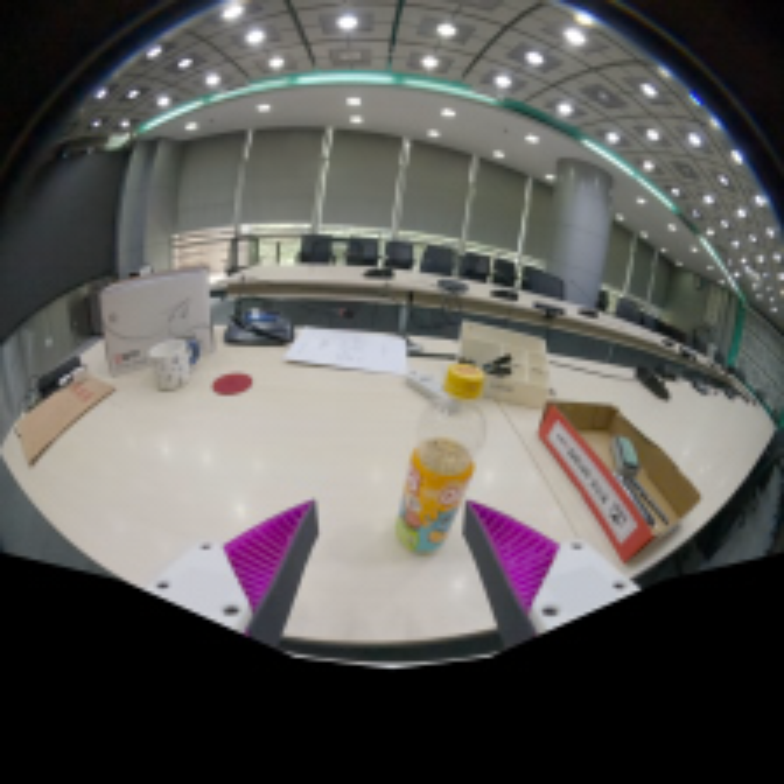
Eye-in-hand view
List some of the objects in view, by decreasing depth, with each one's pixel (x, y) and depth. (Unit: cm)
- black office chair: [505, 271]; 565.7 cm
- black office chair: [474, 267]; 523.3 cm
- black office chair: [439, 260]; 494.5 cm
- black office chair: [397, 253]; 481.7 cm
- black office chair: [358, 250]; 454.4 cm
- black office chair: [313, 246]; 434.9 cm
- black office chair: [533, 281]; 323.4 cm
- black office chair: [628, 309]; 313.7 cm
- black desk phone: [250, 323]; 77.7 cm
- white paper sheet: [327, 348]; 76.3 cm
- white box: [526, 383]; 62.0 cm
- red round coaster: [232, 383]; 57.9 cm
- white mug: [173, 362]; 49.9 cm
- red cardboard box: [575, 435]; 44.3 cm
- orange juice bottle: [449, 432]; 23.3 cm

